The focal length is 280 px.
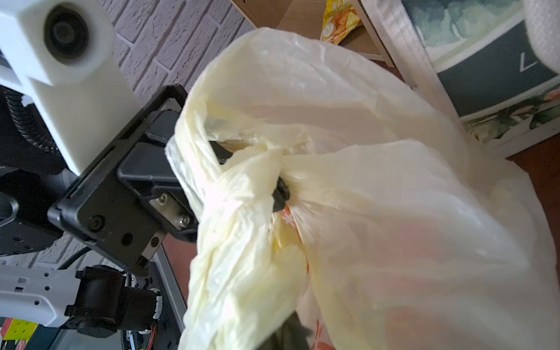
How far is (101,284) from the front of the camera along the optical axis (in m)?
0.443

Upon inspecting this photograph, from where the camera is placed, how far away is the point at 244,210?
8.8 centimetres

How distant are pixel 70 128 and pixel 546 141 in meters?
0.349

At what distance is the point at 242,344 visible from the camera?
7.2cm

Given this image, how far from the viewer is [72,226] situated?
15.0 centimetres

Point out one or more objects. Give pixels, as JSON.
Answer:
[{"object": "knot", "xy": [254, 173]}]

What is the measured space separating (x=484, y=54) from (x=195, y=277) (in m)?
0.195

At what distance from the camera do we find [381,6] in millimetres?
146

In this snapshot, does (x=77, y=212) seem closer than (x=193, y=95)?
No

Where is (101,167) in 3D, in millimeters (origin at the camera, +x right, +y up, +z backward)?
(-95, 4, -150)

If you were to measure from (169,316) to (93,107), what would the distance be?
435 mm

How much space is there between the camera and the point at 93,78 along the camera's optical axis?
5.57 inches

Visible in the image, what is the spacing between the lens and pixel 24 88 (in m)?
0.122

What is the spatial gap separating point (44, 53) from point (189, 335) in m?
0.113

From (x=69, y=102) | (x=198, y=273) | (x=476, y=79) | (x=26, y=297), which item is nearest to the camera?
(x=198, y=273)

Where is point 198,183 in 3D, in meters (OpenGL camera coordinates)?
(-0.031, -0.003, -0.106)

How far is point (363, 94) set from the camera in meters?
0.130

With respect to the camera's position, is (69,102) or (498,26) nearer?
(69,102)
